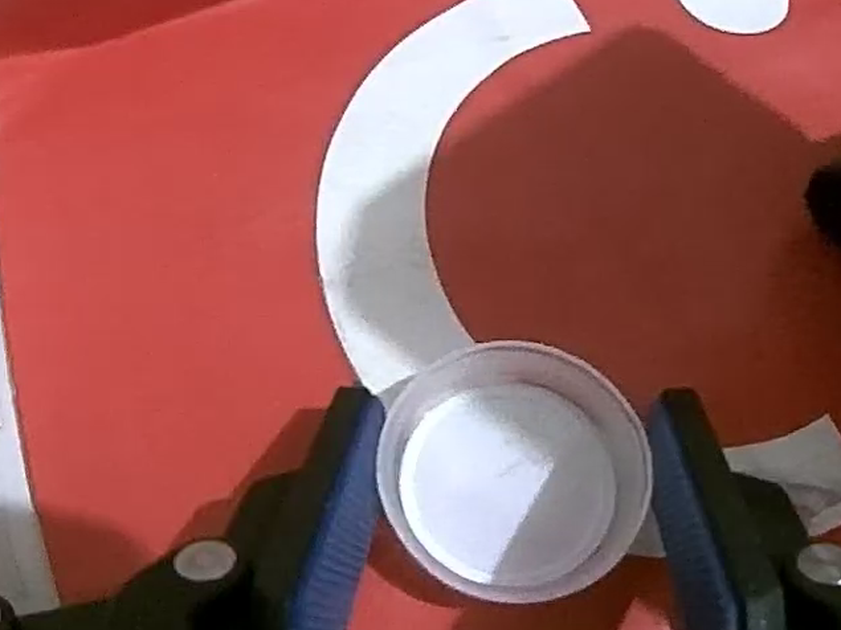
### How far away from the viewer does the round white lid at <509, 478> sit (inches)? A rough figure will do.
Roughly 5 inches from the viewpoint.

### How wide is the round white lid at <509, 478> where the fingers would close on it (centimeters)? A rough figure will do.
Best guess: 3 centimeters.

